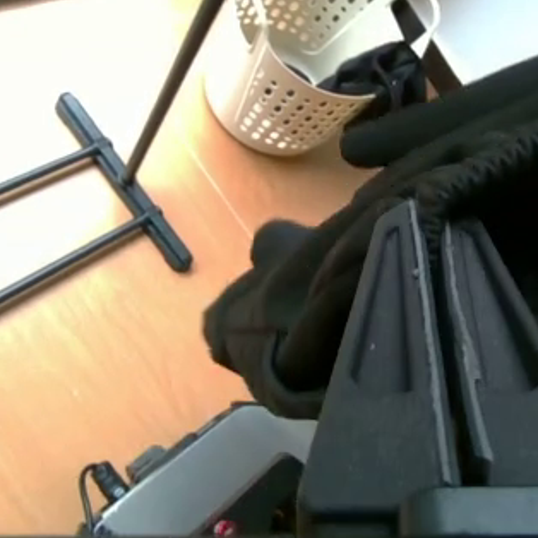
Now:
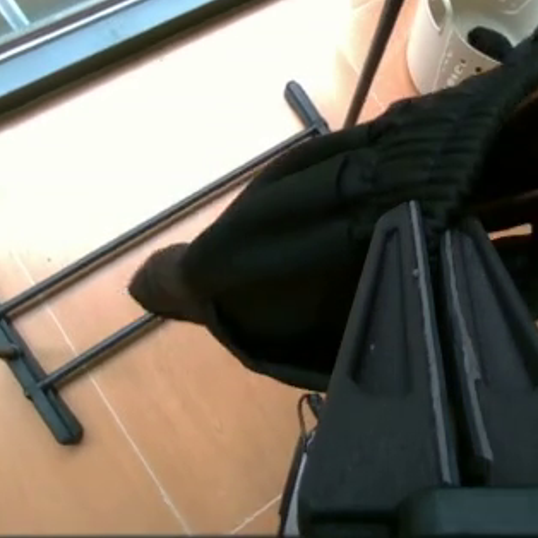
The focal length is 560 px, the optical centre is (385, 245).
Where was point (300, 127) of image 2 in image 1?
[77, 145]
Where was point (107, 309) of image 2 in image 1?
out of view
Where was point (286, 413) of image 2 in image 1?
[59, 494]
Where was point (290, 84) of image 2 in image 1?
[65, 96]
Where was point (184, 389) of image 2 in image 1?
out of view
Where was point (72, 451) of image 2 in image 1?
out of view
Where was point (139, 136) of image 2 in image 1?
out of view
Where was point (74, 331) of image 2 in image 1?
out of view
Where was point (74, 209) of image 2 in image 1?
out of view
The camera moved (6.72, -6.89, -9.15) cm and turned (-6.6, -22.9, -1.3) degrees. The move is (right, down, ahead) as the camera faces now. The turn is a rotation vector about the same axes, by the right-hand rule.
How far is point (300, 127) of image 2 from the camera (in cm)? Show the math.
Same point in image 1: (77, 145)
Lens distortion: small
Without the rotation = (77, 145) rotated by (6.6, 22.9, 1.3) degrees = (326, 88)
Disparity in y = 88 - 127 = -39 px
Pixels from centre = 88 - 245 = -157 px
Depth = (focal length * move down - pixels from centre * move ahead) / disparity = (560 * (-6.89) - (-157) * (-9.15)) / (-39) = (-3858.4 - 1436.55) / (-39) = -5294.95 / (-39) = 135.8 cm
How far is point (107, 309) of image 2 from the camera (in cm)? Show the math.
Same point in image 1: out of view, so can't triangulate
Depth: about 116.8 cm
